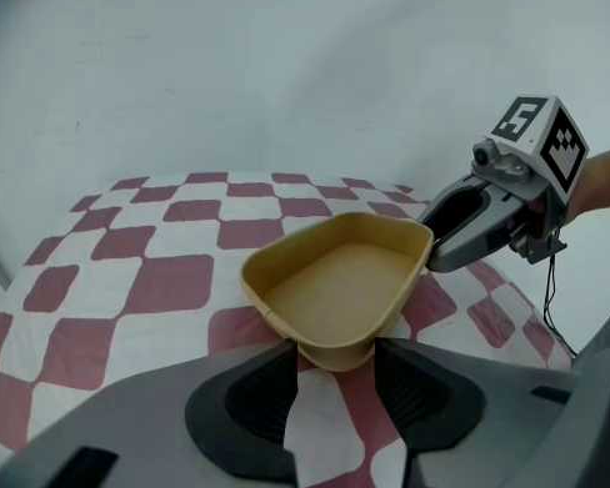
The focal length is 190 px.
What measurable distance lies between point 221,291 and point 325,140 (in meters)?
0.63

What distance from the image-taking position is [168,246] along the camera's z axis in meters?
0.21

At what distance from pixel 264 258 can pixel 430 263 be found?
14.4 centimetres

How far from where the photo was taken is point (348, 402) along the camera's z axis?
108 millimetres

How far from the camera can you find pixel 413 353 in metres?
0.06

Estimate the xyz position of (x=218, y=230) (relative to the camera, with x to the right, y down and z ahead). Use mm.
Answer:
(-115, -18, 245)

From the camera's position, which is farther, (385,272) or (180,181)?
(180,181)

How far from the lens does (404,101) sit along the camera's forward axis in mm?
427

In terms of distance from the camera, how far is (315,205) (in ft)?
1.10

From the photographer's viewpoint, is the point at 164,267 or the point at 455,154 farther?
the point at 455,154

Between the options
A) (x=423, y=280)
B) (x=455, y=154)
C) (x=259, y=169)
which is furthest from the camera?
(x=259, y=169)

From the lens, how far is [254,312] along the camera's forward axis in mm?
161

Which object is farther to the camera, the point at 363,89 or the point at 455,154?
the point at 363,89

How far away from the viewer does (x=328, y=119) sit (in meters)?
0.58

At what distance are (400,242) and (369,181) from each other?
394mm

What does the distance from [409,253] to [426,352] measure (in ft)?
0.36

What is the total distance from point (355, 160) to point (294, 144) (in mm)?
257

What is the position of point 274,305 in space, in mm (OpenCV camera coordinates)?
(-23, 45, 137)

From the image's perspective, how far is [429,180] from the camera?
0.49 metres

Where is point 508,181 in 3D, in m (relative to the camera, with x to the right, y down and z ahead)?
(0.183, -0.060, 0.109)

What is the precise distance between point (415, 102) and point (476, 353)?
618 millimetres

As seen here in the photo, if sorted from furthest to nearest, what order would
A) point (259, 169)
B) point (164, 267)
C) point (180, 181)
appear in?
1. point (259, 169)
2. point (180, 181)
3. point (164, 267)

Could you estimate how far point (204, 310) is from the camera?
0.16 meters
